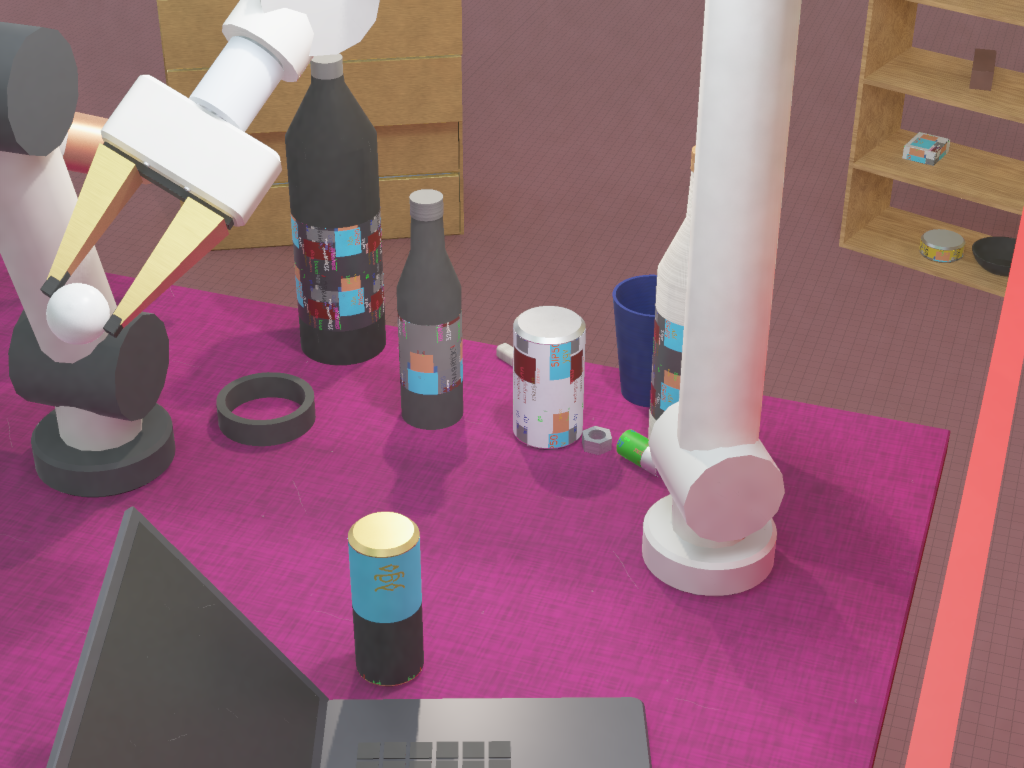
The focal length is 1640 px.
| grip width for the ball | 4 centimetres |
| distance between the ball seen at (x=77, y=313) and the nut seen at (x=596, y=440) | 56 centimetres |
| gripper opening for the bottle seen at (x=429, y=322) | 6 centimetres |
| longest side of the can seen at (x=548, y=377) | 13 centimetres |
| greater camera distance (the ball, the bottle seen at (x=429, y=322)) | The bottle |
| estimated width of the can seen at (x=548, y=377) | 6 centimetres |
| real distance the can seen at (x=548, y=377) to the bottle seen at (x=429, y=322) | 12 centimetres |
